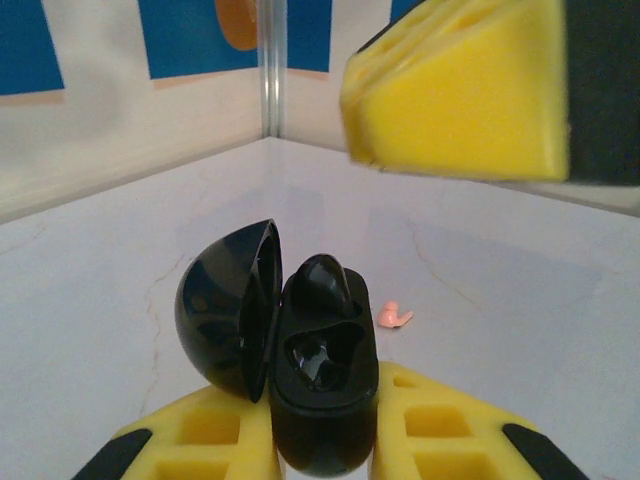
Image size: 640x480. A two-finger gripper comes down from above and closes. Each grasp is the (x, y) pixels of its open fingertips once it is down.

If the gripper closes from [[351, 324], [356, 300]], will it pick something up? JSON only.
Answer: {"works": false, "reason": "misses"}

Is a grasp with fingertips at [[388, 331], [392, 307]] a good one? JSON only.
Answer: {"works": true}

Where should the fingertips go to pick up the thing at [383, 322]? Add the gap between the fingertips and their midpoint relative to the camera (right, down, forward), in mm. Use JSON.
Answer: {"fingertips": [[374, 308], [412, 327]], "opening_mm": 35, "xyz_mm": [58, 64, 318]}

